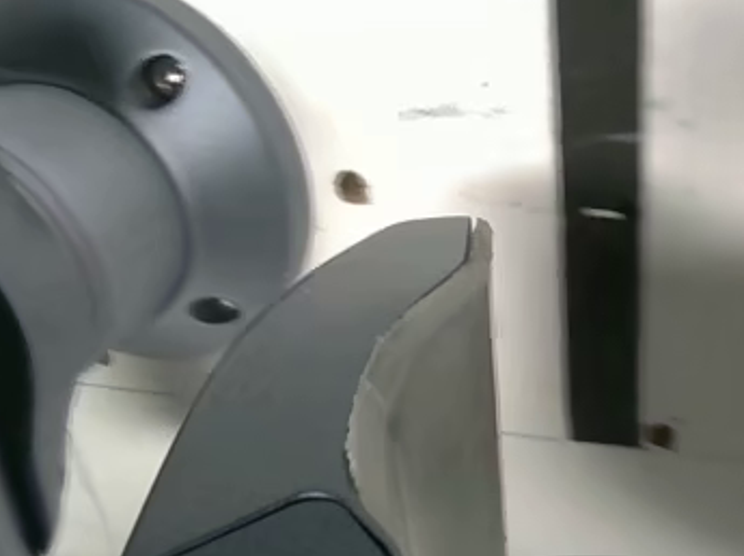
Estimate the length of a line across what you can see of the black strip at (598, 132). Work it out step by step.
Actual span ~ 1.9 cm
Opposite edges: (557, 132), (641, 132)
Apparent span = 641 - 557 = 84 px
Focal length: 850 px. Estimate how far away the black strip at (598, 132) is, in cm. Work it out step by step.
Distance = focal length * actual span / apparent span = 850 * 1.9 / 84 = 19.2 cm
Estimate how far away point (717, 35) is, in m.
0.172
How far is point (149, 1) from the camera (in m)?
0.191
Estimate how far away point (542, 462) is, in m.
0.240
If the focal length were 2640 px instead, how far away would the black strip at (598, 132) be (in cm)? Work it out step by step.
Distance = focal length * actual span / apparent span = 2640 * 1.9 / 84 = 59.7 cm
